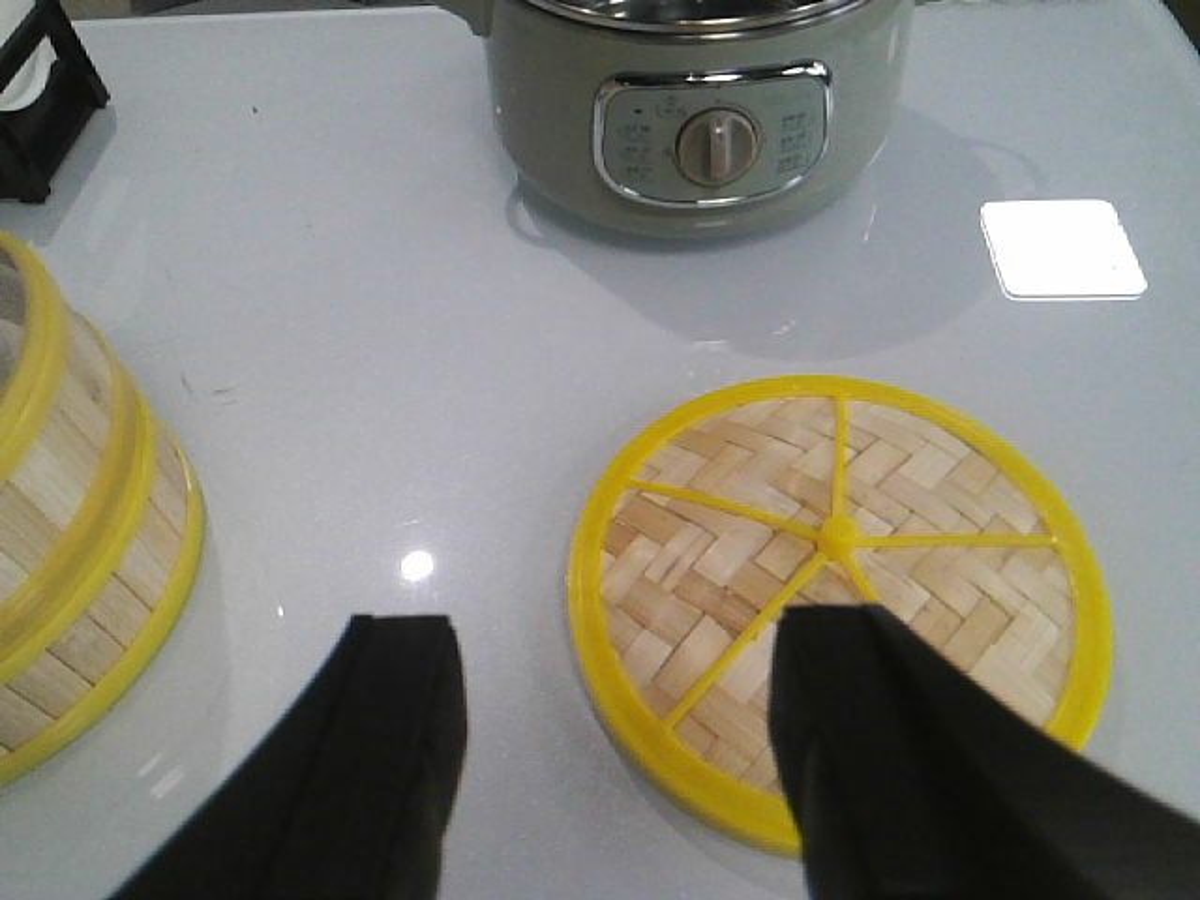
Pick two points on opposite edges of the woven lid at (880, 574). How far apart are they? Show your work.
Physical span: about 22.1 cm
Endpoints: (589, 684), (1065, 505)
Apparent span = sqrt((1065 - 589)^2 + (684 - 505)^2) = 509 px
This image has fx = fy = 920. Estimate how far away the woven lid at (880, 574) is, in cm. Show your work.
Distance = focal length * physical span / apparent span = 920 * 22.1 / 509 = 39.9 cm
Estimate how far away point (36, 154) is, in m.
0.608
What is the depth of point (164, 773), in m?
0.373
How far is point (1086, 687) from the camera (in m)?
0.356
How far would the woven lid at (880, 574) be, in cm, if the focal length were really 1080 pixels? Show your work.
Distance = focal length * physical span / apparent span = 1080 * 22.1 / 509 = 46.9 cm
